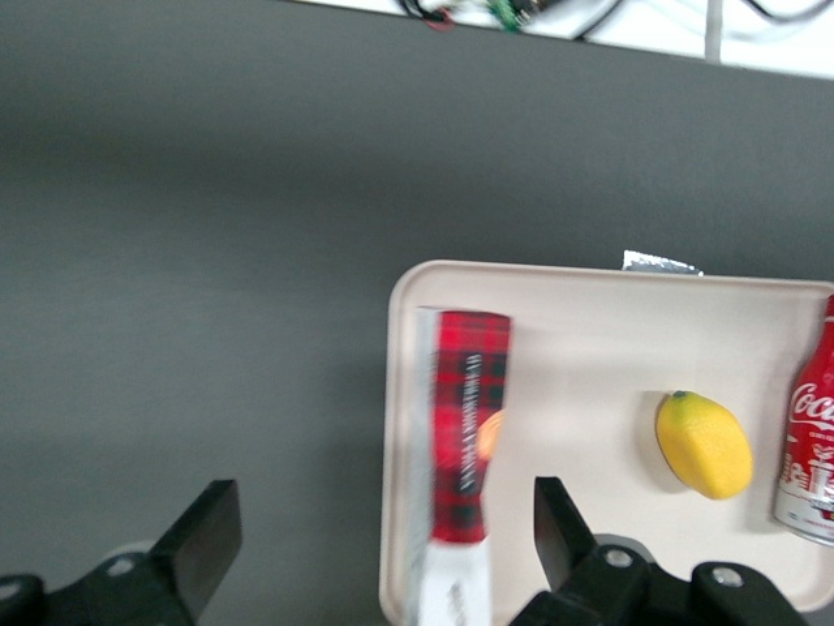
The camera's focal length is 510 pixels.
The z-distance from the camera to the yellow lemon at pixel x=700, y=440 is 35.4 centimeters.
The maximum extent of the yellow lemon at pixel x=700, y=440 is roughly 8.0 centimeters.
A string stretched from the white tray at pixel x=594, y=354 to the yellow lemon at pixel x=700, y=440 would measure 9.2 centimeters.
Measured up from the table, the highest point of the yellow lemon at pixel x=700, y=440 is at 4.5 centimeters.
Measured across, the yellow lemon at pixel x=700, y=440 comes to 5.6 centimeters.
